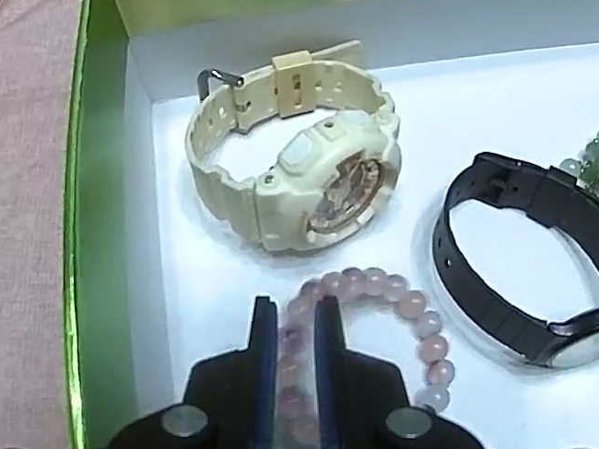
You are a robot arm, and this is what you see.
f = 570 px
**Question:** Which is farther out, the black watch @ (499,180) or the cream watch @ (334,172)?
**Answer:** The black watch

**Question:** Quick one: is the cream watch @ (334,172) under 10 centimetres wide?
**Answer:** Yes

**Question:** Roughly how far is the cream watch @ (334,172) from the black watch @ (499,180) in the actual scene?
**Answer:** 6.1 centimetres

